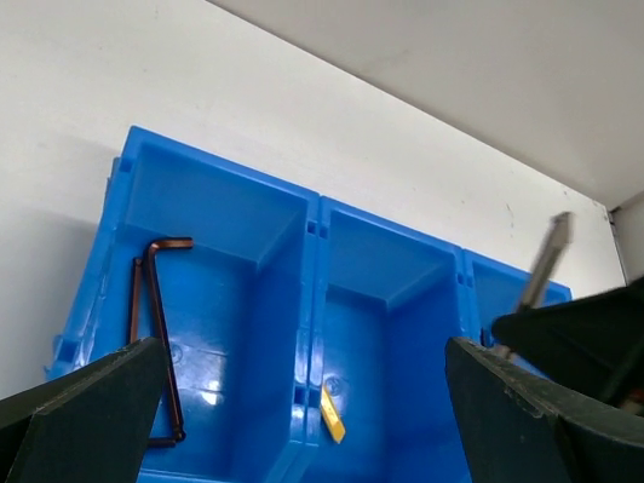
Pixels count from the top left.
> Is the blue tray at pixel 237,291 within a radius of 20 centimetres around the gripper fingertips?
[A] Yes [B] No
[B]
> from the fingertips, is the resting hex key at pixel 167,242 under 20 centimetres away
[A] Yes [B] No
[B]
